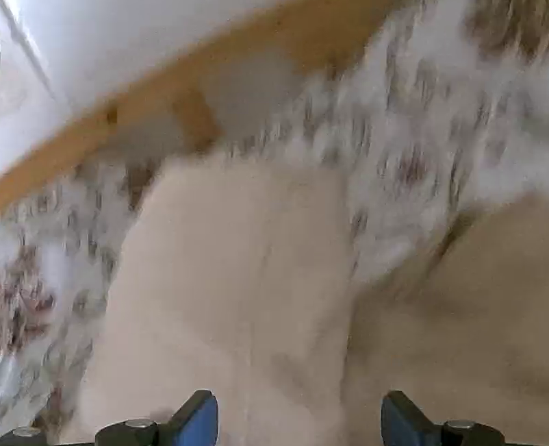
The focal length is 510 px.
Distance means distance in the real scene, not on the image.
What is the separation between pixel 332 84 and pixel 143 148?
1.055 feet

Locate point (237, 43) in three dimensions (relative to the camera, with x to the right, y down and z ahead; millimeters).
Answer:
(-54, -254, 692)

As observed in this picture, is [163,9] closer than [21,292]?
No

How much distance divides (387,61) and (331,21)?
16.8 centimetres

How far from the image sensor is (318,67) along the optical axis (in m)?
0.700

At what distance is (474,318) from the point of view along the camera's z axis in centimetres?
26.2

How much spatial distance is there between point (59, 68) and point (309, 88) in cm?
43.5

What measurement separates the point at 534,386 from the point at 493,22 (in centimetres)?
35.9

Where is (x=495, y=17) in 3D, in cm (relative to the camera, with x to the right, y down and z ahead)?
(20.5, -20.0, 42.6)

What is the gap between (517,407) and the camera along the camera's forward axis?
197 mm

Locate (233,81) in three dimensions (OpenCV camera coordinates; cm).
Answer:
(-6.0, -20.7, 72.6)

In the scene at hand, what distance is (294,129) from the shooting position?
611 mm

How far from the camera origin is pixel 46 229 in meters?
0.706

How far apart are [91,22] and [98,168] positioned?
0.243m

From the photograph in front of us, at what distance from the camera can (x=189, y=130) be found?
2.499 feet

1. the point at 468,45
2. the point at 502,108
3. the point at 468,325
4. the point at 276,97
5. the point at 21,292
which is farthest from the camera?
the point at 276,97

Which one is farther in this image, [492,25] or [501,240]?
[492,25]

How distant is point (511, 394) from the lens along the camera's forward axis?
0.675 feet

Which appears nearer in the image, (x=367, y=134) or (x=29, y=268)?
(x=367, y=134)

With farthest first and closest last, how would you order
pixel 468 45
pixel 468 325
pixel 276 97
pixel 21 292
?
pixel 276 97 > pixel 21 292 > pixel 468 45 > pixel 468 325

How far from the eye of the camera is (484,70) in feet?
1.357

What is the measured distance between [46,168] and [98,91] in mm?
153

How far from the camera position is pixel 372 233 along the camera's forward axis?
0.405 meters
